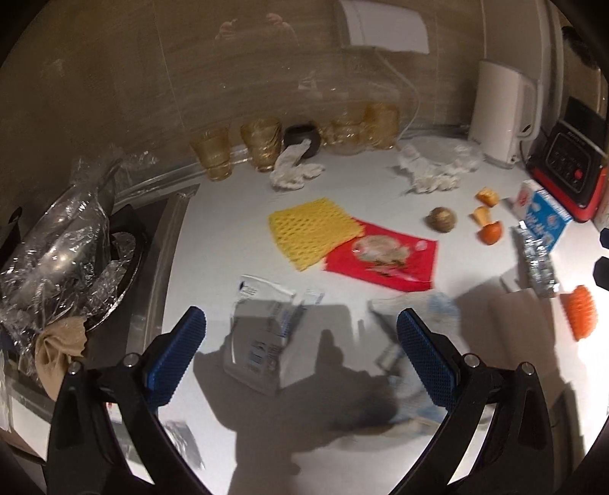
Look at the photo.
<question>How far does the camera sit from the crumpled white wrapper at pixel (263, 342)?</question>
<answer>0.163 m</answer>
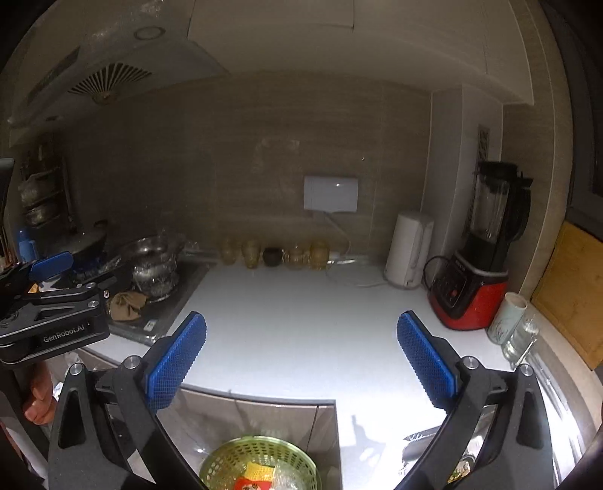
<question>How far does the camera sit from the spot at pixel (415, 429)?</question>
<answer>0.293 m</answer>
